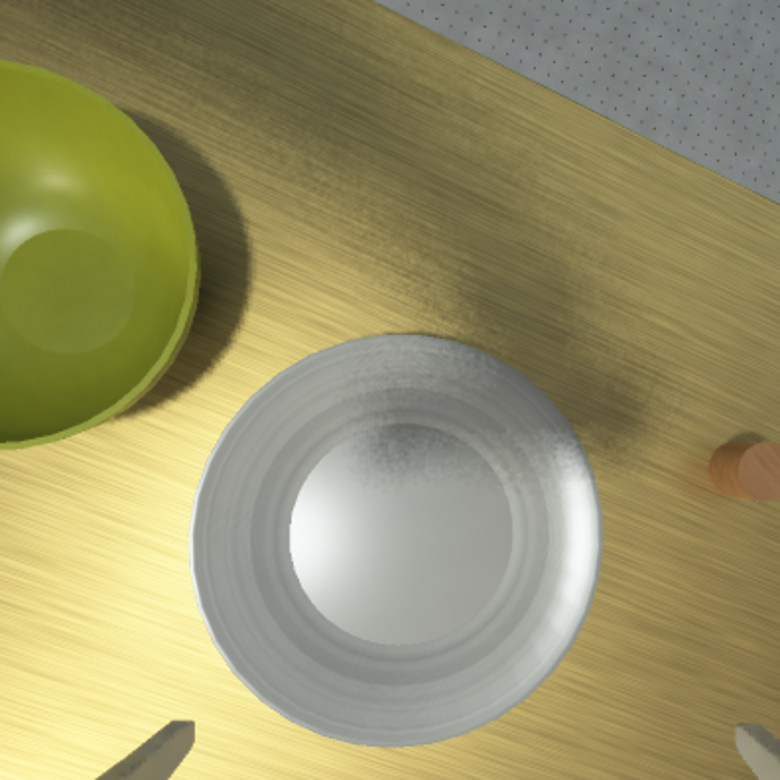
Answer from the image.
Q: So if I just push forward from here, do I pass within 2 centimeters of the plate near <396, 540>?
A: no
Q: Which is closer to the gripper's jaws: the bowl near <0, 257>, or the cylinder?
A: the cylinder
Q: Say how the jaws should travel, in their own frame, to arrive at the surface at <725, 203>. No need to be exact.
A: right: 15 centimeters, then up: 19 centimeters, then forward: 25 centimeters
Q: Find the left/right offset of the surface at <276, 331> relative to the tips of the gripper. No need to be exact.
A: left: 10 centimeters
Q: Tell me the along-axis distance from the gripper's tips to the plate near <396, 540>. No need to be exact.
A: 21 centimeters
